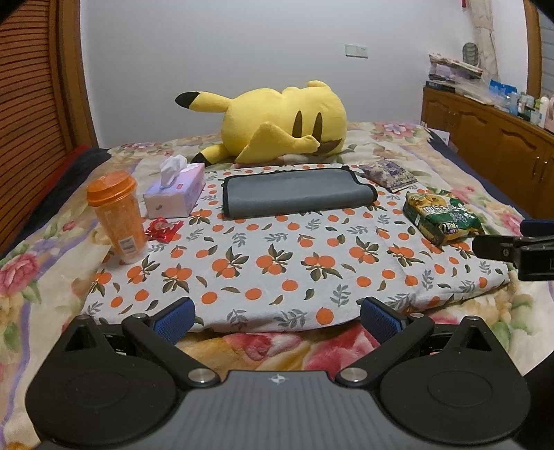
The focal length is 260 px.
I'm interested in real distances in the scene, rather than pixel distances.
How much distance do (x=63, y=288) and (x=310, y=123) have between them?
73.1 centimetres

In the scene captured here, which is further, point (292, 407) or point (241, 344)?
point (241, 344)

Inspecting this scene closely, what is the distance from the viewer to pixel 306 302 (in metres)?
0.306

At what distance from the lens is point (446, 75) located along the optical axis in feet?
4.189

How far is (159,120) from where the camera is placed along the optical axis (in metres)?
1.560

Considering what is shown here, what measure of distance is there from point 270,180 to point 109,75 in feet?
5.698

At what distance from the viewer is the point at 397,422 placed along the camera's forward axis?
0.133 ft

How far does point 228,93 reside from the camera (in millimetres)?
1527

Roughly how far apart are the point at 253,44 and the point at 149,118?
0.896 m

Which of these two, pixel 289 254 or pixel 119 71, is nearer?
pixel 289 254

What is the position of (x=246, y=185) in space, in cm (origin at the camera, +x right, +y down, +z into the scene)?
(-7.2, -11.8, 54.8)

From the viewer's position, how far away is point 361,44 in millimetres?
1361

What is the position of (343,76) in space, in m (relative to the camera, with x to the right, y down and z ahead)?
(0.449, -1.151, 1.513)

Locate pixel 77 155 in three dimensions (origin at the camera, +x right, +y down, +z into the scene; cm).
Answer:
(-72.9, -30.4, 68.0)

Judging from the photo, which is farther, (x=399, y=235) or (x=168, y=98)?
(x=168, y=98)

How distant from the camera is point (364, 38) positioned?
4.368 feet

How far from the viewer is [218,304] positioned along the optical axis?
0.306 meters

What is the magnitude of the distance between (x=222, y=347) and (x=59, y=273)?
1.202 ft

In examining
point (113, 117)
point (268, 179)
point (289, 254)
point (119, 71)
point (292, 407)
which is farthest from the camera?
point (113, 117)

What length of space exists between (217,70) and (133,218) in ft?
5.075

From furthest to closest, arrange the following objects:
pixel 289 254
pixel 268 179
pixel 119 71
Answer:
pixel 119 71 → pixel 268 179 → pixel 289 254

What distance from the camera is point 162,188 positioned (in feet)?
1.481

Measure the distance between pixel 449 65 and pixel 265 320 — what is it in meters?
2.027
